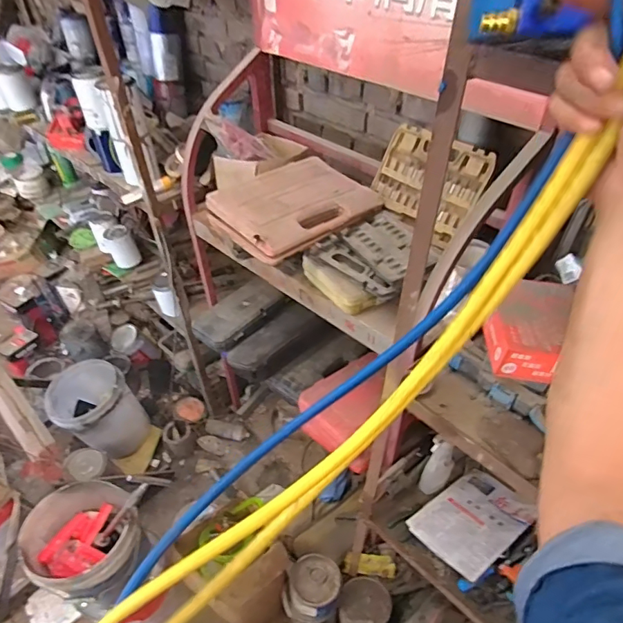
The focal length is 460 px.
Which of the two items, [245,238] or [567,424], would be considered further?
[245,238]

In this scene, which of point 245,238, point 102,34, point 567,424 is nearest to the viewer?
point 567,424

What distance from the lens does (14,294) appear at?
7.336ft

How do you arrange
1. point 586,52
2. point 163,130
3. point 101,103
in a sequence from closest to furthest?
point 586,52, point 101,103, point 163,130

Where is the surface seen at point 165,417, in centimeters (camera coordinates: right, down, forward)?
(-65.3, 49.1, 199.6)

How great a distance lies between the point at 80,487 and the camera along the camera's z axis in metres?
1.14

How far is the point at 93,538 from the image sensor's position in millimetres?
1114

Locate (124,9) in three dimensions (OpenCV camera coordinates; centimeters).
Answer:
(-65.3, -100.9, 183.1)

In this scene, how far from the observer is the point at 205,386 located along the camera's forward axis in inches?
72.72

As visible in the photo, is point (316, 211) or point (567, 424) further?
point (316, 211)

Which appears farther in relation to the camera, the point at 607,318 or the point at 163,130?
the point at 163,130

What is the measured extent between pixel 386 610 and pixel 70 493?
0.94 meters

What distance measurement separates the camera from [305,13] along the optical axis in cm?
115.1

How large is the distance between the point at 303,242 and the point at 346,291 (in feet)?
0.43

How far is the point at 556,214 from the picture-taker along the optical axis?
341 mm

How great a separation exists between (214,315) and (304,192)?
50.9 cm

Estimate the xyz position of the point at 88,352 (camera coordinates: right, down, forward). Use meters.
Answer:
(-1.032, 0.214, 2.118)

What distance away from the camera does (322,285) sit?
1043 millimetres

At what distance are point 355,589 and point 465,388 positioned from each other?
82.9 cm

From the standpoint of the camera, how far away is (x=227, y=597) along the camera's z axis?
1.06 m

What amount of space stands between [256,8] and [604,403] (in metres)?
1.23

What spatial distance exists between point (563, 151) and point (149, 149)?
1.31m

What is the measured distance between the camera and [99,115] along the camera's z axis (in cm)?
144.2
